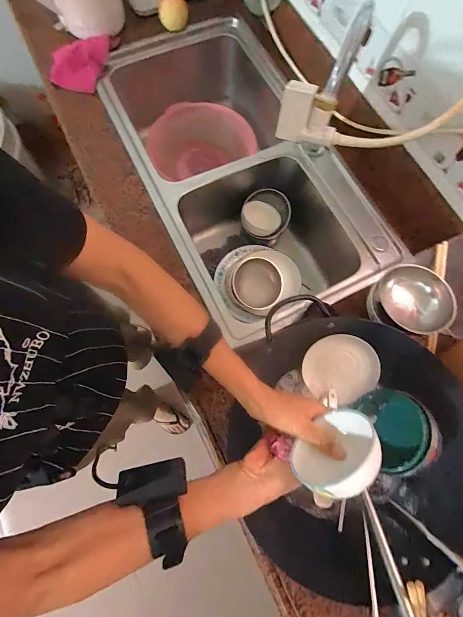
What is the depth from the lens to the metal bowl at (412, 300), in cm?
48.9
